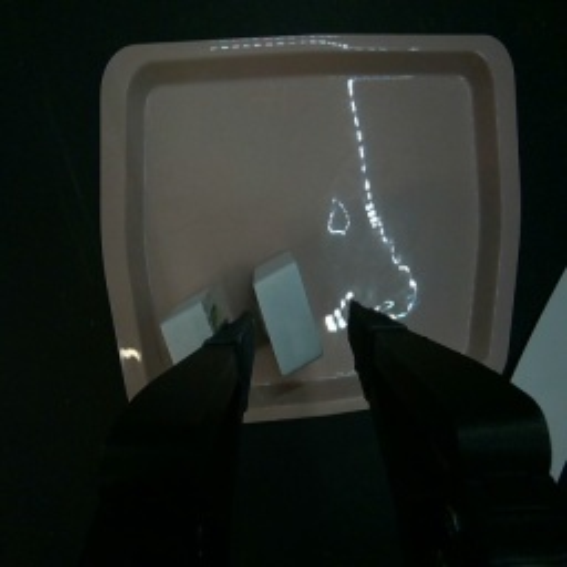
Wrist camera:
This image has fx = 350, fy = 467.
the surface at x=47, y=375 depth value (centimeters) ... 19
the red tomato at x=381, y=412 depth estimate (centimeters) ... No red tomato in this image.
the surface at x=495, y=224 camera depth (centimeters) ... 21
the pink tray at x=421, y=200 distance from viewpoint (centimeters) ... 21
